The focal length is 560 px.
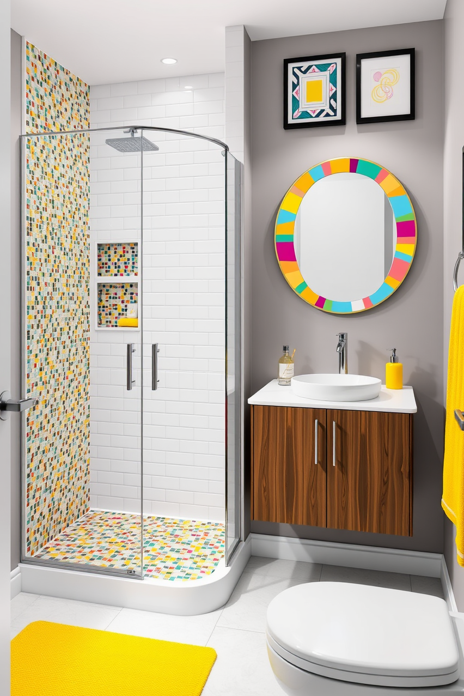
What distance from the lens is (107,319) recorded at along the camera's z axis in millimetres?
2575

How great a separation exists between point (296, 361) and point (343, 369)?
0.26 meters

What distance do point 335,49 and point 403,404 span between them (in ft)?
5.98

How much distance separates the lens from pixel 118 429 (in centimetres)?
259

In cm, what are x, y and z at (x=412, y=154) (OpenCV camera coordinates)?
(89, -95, 279)

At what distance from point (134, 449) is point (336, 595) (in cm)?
121

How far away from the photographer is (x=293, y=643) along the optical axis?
1436 mm

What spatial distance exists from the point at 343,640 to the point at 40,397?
1.77 m

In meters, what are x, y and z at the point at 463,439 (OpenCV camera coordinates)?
(0.58, 0.23, 1.43)

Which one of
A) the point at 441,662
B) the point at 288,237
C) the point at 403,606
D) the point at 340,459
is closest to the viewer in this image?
the point at 441,662

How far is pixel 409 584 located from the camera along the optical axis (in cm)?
270

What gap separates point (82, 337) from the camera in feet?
8.54

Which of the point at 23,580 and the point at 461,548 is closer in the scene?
the point at 461,548

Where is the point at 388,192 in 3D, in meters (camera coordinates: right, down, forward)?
(0.77, -0.77, 2.80)

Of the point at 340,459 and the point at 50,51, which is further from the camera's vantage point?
the point at 50,51

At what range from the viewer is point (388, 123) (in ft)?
9.22

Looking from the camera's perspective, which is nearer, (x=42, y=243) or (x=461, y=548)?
(x=461, y=548)

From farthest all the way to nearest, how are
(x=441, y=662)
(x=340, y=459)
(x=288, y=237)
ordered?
1. (x=288, y=237)
2. (x=340, y=459)
3. (x=441, y=662)

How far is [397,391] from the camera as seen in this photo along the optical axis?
2707mm

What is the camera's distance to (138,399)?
8.40 feet

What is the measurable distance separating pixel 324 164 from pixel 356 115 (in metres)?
0.28

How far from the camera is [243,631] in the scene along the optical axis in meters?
2.31

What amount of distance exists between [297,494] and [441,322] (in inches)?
43.2
